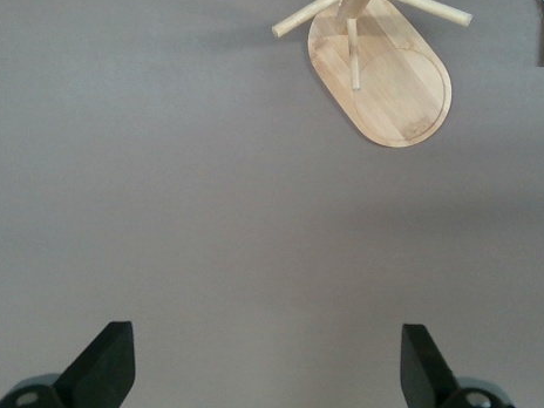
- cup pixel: no cup visible
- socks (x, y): not in view
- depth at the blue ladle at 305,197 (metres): not in view
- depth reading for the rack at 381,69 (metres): 0.57
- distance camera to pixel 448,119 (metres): 0.59
